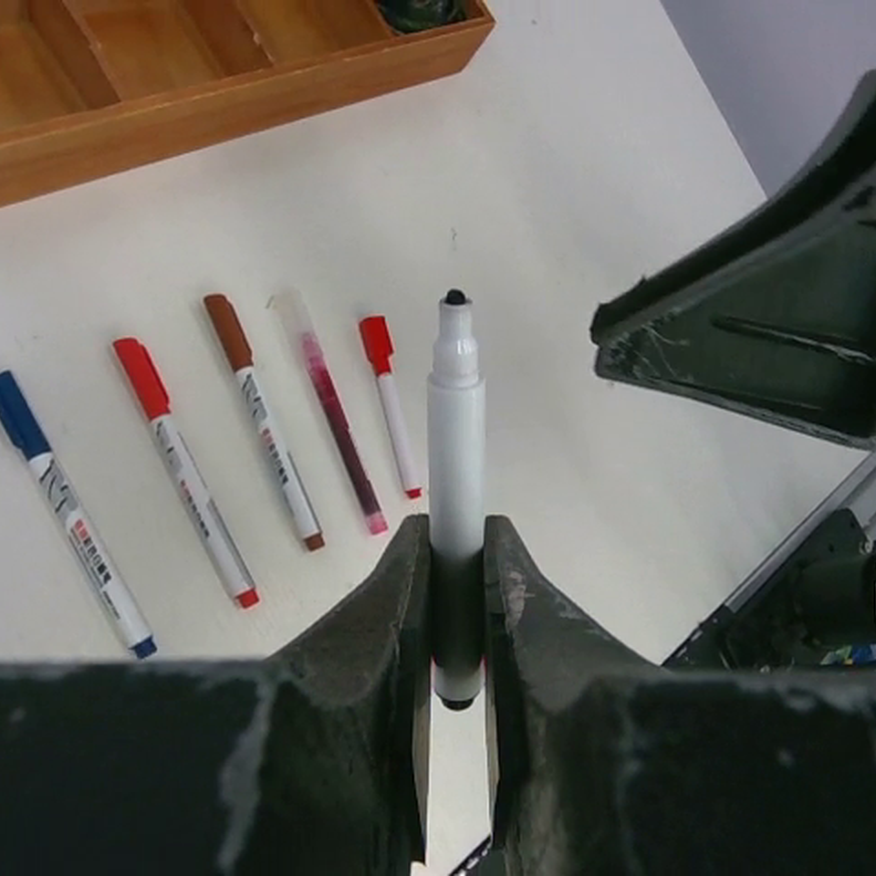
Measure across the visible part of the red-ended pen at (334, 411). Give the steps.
Physical span ~ 14.0 cm
Opposite edges: (284, 295), (385, 529)
Span in the image = sqrt((385 - 284)**2 + (529 - 295)**2) = 255 px
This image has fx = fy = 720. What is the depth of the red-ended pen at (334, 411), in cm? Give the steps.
Depth = focal length * physical span / span in the image = 720 * 14.0 / 255 = 39.5 cm
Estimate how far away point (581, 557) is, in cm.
44.7
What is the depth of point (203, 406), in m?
0.355
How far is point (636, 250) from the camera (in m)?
0.552
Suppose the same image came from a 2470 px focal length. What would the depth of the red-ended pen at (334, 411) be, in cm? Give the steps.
Depth = focal length * physical span / span in the image = 2470 * 14.0 / 255 = 135.6 cm
